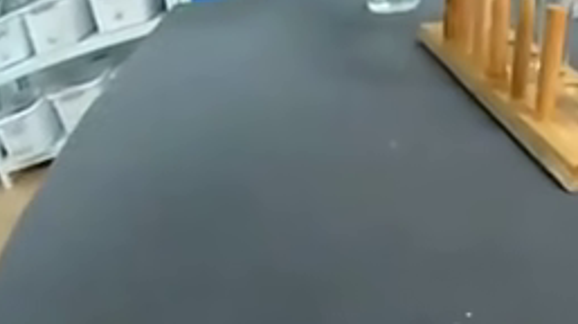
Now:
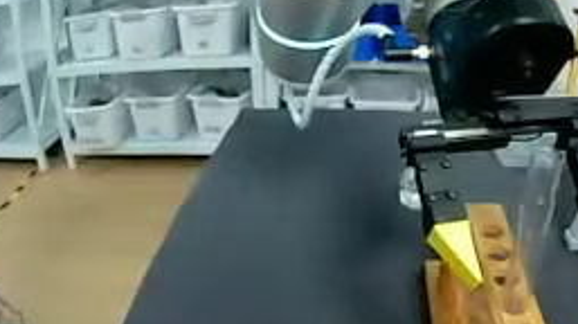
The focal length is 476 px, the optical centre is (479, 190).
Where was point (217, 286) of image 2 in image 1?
[169, 98]
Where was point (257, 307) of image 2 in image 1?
[222, 98]
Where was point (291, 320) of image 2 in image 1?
[268, 97]
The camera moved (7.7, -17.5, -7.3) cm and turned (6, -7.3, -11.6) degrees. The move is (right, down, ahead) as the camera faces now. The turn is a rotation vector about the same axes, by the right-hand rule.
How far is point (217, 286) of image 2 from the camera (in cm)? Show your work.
In image 1: (169, 98)
Lens distortion: too large to triangulate
Estimated depth ≈ 41.3 cm
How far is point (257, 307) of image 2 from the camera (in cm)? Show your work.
In image 1: (222, 98)
Lens distortion: too large to triangulate
Estimated depth ≈ 40.4 cm
